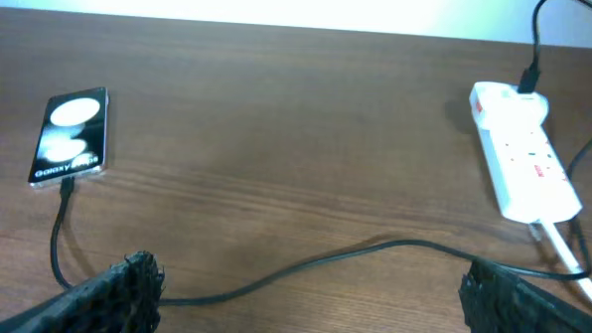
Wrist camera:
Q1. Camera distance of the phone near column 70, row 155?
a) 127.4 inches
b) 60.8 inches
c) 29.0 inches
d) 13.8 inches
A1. d) 13.8 inches

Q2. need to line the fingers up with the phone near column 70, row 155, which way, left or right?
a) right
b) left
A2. b) left

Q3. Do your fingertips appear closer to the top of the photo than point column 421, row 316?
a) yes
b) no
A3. a) yes

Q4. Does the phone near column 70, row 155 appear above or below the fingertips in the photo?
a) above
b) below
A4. a) above

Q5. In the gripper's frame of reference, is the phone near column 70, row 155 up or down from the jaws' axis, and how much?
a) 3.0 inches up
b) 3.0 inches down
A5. b) 3.0 inches down

